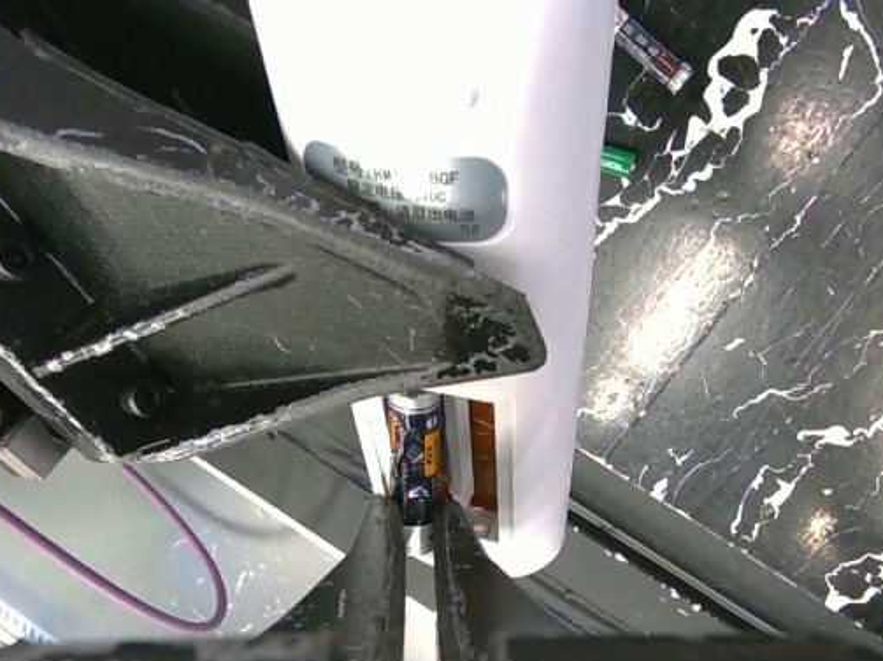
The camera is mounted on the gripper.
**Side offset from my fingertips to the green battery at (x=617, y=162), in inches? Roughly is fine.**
Close to 3 inches to the right.

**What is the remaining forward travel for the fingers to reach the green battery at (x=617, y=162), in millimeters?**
Approximately 187 millimeters.

